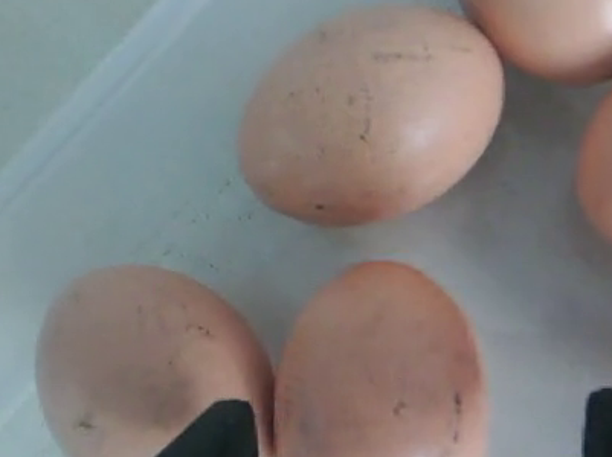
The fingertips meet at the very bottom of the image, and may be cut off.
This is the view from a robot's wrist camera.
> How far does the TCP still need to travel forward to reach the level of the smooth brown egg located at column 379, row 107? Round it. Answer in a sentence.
The forward offset of the smooth brown egg located at column 379, row 107 from the gripper's fingertips along the approach axis is 0.04 m.
